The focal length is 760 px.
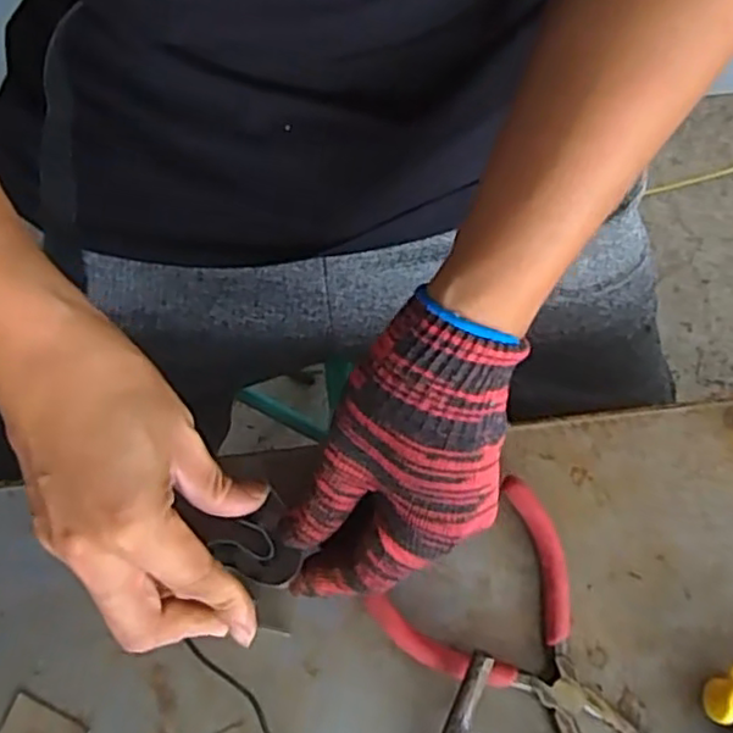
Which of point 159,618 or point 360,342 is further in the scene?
point 360,342

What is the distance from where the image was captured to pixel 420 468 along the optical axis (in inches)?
12.75

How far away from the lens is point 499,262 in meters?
0.315

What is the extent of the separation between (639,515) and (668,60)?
0.235 metres

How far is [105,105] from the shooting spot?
39.9 centimetres

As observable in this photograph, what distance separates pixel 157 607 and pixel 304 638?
8.6 centimetres

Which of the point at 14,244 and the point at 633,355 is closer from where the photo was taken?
the point at 14,244

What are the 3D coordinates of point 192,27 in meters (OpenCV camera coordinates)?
(-0.079, -0.153, 0.328)

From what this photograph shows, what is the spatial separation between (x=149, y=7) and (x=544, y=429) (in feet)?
0.970

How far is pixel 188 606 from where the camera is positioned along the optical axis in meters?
0.351

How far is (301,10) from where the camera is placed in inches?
11.81

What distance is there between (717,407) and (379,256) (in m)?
0.210

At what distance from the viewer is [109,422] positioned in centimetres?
30.4

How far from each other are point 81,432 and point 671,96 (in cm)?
27.3

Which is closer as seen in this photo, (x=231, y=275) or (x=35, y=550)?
(x=35, y=550)

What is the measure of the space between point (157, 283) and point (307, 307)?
0.313 feet

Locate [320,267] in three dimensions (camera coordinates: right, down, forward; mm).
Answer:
(-30, -62, 469)

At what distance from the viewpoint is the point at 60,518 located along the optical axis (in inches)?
11.92

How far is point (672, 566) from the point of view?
0.417m

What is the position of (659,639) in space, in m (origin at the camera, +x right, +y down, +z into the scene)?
(0.144, 0.134, 0.404)

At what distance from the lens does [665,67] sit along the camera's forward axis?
0.300 metres

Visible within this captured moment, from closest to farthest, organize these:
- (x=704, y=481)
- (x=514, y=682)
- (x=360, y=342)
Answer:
1. (x=514, y=682)
2. (x=704, y=481)
3. (x=360, y=342)

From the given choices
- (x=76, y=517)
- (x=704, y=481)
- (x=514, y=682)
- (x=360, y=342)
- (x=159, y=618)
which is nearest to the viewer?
(x=76, y=517)
